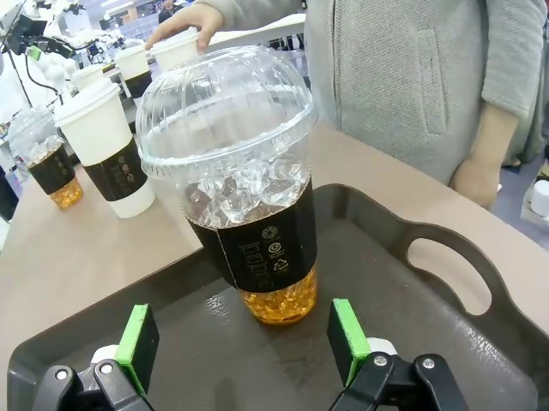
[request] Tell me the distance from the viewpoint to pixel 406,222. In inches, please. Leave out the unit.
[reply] 9.5
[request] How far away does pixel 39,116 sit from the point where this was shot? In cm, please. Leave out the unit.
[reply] 36.1
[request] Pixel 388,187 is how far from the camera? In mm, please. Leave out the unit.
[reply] 321
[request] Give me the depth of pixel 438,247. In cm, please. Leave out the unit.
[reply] 23.9
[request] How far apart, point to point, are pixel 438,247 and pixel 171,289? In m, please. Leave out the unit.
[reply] 0.235
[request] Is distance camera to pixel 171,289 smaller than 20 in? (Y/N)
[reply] Y
